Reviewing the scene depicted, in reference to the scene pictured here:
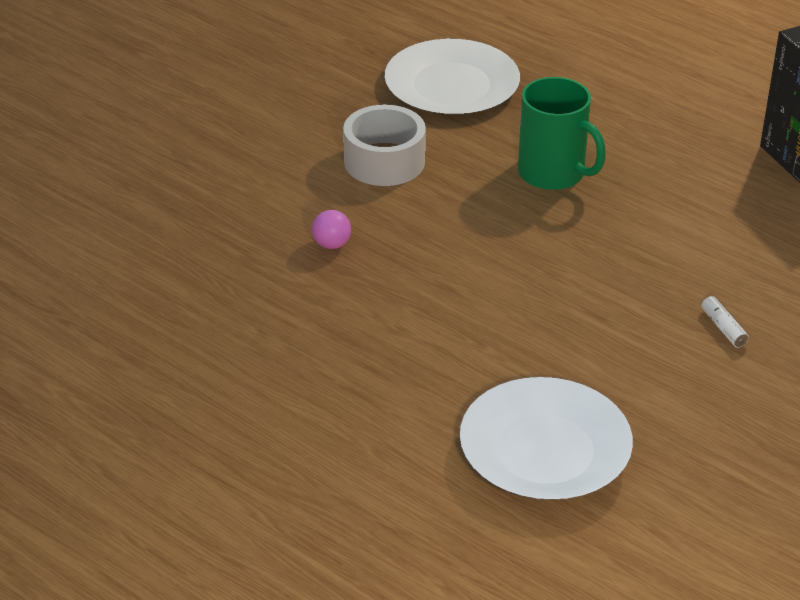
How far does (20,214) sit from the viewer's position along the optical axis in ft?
6.617

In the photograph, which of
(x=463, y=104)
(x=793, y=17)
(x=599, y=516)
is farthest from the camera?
(x=793, y=17)

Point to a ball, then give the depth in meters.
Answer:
[331,229], 1.943 meters

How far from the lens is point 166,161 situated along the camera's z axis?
2.095 metres

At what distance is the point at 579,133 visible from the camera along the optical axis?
6.620 feet

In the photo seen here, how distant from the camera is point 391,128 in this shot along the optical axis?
2111 millimetres

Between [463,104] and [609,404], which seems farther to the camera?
[463,104]

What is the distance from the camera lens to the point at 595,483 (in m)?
1.680

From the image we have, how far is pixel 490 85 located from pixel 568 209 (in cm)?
25.7

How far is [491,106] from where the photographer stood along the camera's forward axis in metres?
2.156

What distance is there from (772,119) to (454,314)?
18.81 inches

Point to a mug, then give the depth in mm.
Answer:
(556, 134), 2007 mm

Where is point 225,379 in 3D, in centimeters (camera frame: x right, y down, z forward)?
(-17.6, 8.0, 181.2)

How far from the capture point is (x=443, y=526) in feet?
5.451

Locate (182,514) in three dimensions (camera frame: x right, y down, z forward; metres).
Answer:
(-0.203, 0.200, 1.671)

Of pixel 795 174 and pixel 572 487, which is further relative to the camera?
pixel 795 174

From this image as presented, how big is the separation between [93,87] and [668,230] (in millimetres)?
733

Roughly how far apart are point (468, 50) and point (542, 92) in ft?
0.751

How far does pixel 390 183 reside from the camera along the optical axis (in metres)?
2.059
